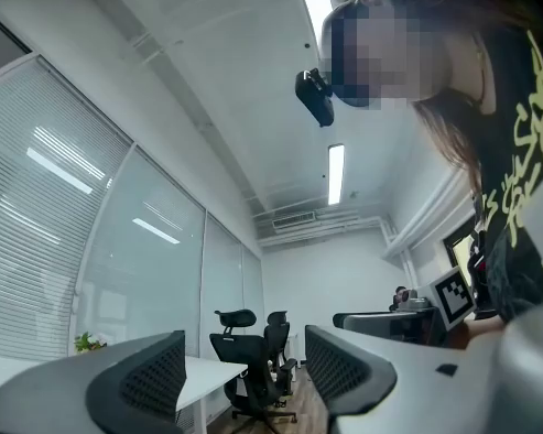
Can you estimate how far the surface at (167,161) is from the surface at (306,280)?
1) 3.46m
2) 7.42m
1) 3.46m
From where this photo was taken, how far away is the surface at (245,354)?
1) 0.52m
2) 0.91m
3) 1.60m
2) 0.91m
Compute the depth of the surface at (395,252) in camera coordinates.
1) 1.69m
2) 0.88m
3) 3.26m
3) 3.26m
